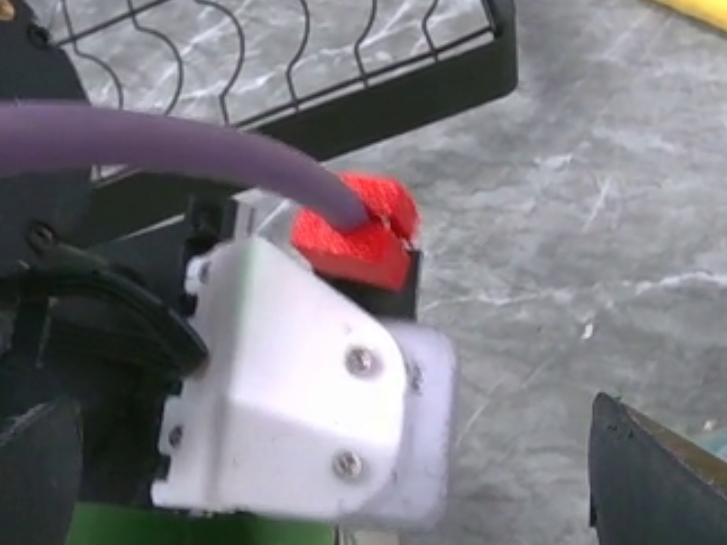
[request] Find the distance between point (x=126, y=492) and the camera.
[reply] 20.9 centimeters
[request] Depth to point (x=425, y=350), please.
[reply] 17.3 centimeters
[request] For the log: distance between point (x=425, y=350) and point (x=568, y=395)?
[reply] 23.0 centimeters
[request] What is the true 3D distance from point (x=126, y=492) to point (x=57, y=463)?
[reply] 7.6 centimeters
